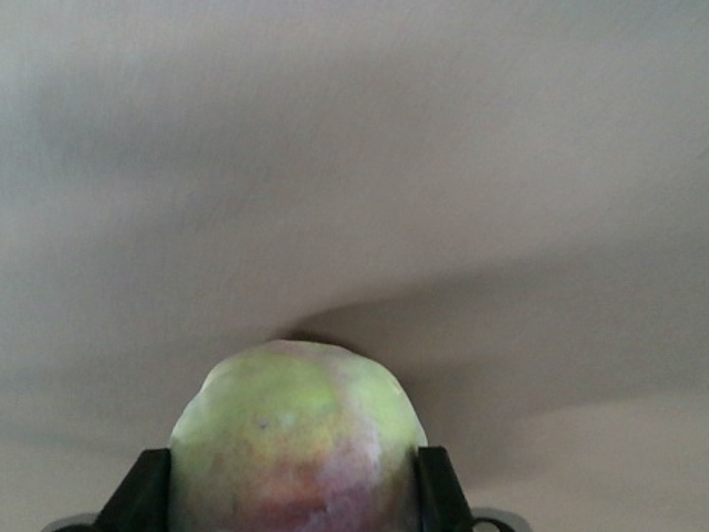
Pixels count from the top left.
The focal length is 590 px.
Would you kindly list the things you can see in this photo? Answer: A green and reddish fruit, two black gripper fingers and a plain beige-grey surface are in view.
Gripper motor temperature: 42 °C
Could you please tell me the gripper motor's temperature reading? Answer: 42 °C
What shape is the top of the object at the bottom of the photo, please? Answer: Rounded, like a dome
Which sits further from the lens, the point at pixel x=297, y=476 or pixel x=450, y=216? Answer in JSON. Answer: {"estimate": "pixel x=450, y=216"}
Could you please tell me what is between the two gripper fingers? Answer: A green and reddish fruit
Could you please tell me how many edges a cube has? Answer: Twelve edges
